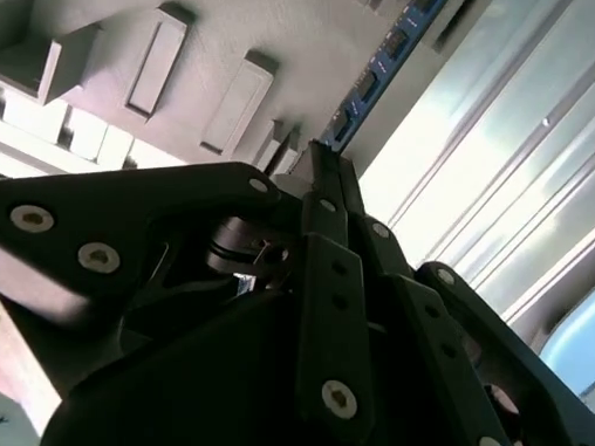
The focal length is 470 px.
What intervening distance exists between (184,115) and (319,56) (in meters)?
0.079

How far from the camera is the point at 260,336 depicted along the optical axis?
0.081 metres

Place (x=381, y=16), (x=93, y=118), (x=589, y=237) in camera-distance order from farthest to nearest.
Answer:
(x=589, y=237), (x=93, y=118), (x=381, y=16)

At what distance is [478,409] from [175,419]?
4.9 centimetres

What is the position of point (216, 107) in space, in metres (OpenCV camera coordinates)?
(-0.044, -0.063, 0.248)

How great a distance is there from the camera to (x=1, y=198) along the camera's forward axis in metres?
0.076

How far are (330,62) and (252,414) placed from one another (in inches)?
7.93

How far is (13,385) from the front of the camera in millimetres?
75

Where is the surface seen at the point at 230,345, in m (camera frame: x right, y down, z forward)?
(-0.011, 0.020, 0.076)

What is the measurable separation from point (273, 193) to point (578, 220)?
25.0cm

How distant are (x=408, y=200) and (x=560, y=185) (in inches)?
3.56

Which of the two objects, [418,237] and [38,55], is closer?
[38,55]

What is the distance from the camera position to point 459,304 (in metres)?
0.117

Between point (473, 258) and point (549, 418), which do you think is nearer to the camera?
point (549, 418)

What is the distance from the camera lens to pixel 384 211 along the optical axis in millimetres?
289

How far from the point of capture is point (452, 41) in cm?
20.5

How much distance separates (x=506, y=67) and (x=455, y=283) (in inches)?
6.50

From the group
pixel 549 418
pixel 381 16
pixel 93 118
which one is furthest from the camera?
pixel 93 118

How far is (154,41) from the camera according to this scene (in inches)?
8.69

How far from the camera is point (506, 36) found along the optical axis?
23.1 cm

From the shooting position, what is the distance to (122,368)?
6.5 centimetres

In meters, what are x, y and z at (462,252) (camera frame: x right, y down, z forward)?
(0.108, 0.019, 0.305)

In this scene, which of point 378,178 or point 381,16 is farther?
point 378,178
